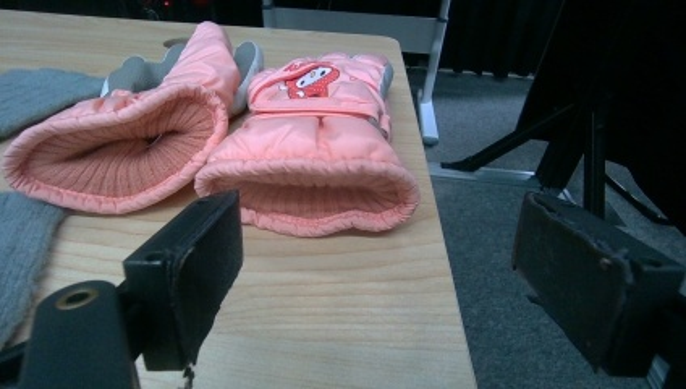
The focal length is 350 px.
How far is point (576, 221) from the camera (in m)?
0.075
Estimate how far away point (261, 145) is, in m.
0.155
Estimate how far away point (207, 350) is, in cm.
12.9
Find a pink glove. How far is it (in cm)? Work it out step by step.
Position in the image: (308, 161)
Edge pixels: (211, 154), (387, 139)
Size in the image = √((387 − 211)² + (154 − 139)²) = 177 px
True size ≈ 8.0 cm
Depth = focal length × true size / size in the image = 350 × 8.0 / 177 = 15.8 cm
